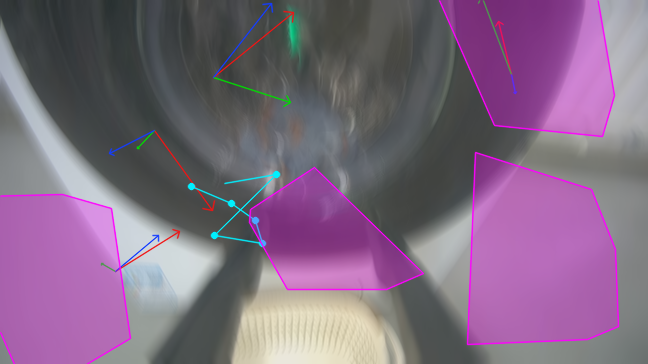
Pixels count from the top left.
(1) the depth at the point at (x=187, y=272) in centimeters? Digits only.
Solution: 37.9
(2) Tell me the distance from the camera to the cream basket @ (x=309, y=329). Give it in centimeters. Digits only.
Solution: 41.0
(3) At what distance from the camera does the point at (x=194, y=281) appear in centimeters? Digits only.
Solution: 39.5
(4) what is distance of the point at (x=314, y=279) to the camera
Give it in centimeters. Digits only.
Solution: 42.0
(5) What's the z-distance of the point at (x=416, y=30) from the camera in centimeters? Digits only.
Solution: 25.2
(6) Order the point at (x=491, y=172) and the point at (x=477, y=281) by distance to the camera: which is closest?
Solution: point at (x=491, y=172)
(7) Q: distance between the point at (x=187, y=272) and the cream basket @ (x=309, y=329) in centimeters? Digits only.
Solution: 21.7
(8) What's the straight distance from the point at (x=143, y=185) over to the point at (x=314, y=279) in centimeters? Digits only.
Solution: 29.1
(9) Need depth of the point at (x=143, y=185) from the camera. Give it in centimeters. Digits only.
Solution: 25.1
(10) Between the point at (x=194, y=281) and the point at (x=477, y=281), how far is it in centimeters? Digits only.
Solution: 60.5
